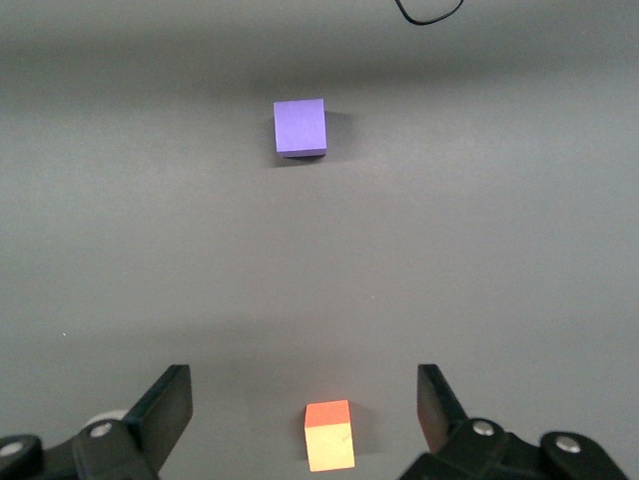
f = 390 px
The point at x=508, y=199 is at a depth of 53.2 centimetres.
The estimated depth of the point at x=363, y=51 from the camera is 51.9 centimetres.
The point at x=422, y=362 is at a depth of 55.4 centimetres.
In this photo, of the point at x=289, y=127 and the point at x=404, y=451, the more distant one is the point at x=404, y=451.
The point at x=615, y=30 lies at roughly 51.2 centimetres from the camera.
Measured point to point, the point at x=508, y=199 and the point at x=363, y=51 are 28.3 centimetres apart.
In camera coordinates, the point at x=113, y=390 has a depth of 56.5 centimetres.
